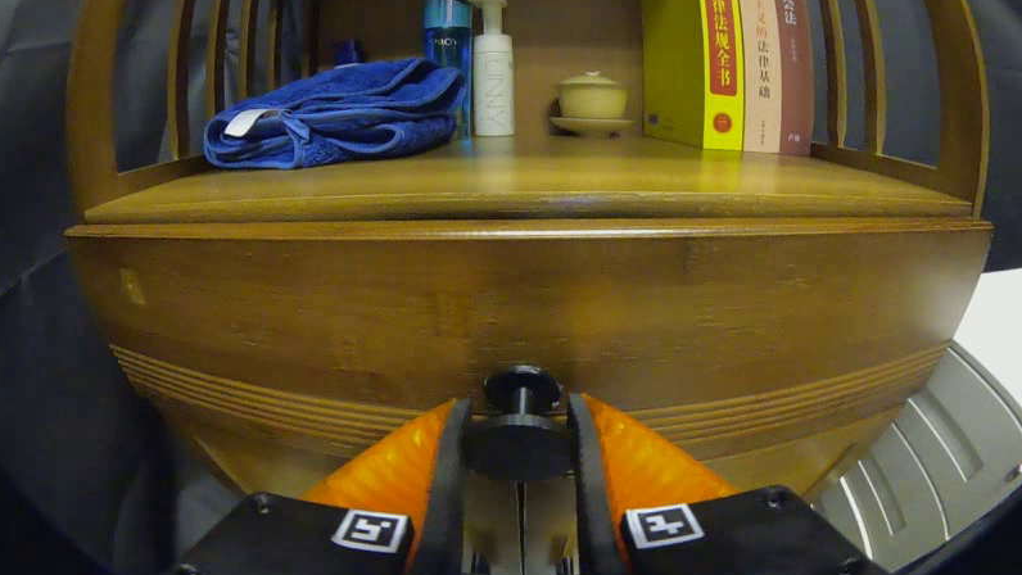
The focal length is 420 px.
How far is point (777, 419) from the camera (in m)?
0.167
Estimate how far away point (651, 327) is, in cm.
14.5
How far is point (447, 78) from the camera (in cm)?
32.1
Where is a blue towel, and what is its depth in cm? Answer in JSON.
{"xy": [369, 109], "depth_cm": 23.8}
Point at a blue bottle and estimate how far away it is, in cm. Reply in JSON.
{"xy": [448, 16], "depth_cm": 38.7}
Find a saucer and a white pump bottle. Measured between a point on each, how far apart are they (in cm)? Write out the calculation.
Saucer: at (586, 125), depth ≈ 41.1 cm
White pump bottle: at (493, 48), depth ≈ 41.9 cm
Gap in the image plane ≈ 14.5 cm
Depth gap = 41.9 - 41.1 = 0.8 cm
Straight-line distance = sqrt(gap in the image plane^2 + depth gap^2) = sqrt(14.5^2 + 0.8^2) = 14.5 cm
